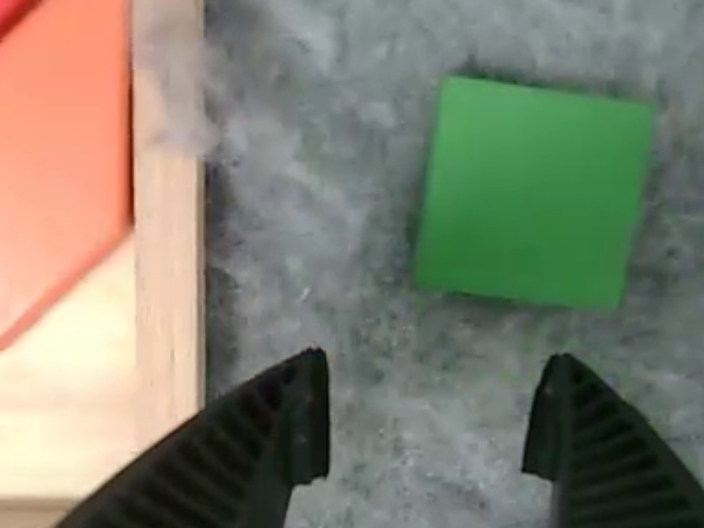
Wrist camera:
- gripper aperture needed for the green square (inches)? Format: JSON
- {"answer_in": 1.5}
